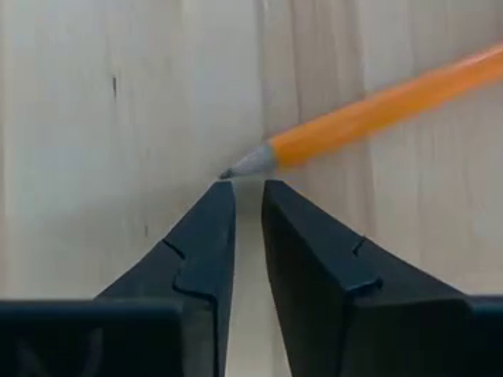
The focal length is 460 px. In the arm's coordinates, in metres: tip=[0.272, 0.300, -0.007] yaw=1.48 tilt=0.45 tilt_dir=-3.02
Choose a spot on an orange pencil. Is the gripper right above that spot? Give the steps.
Orange pencil: pixel (359, 120)
Where the gripper would land: (259, 207)
Gap right in the image ≈ 0.024 m
Gap up in the image ≈ 0.020 m
Image right, in the arm's axes = (cos(yaw), sin(yaw)) = (cos(1.48), sin(1.48)) = (0.091, 0.996)
Image up, in the arm's axes = (-sin(yaw), cos(yaw)) = (-0.996, 0.091)
Move = gap right · image right + gap up · image up = 0.024 · (0.091, 0.996) + 0.020 · (-0.996, 0.091) = (-0.018, 0.026) m
Target = tip + move = (0.272, 0.300) + (-0.018, 0.026) = (0.254, 0.326) m
Length of the move = √((-0.018)² + 0.026²) = 0.032 m
Lined up (within 0.02 m)? 0.032 ≥ 0.02, so no
